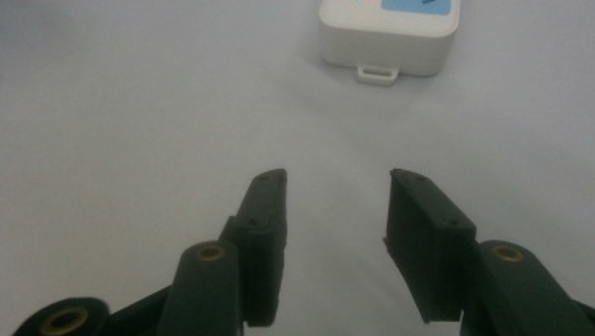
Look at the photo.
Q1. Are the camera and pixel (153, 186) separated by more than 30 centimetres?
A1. No.

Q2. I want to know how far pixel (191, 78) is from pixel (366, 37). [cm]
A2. 10.4 centimetres.

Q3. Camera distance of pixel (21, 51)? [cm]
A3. 23.1 centimetres.

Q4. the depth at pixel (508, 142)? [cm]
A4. 16.8 centimetres.

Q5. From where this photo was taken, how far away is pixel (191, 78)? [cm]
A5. 20.6 centimetres.

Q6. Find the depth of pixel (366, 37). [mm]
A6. 174 millimetres.

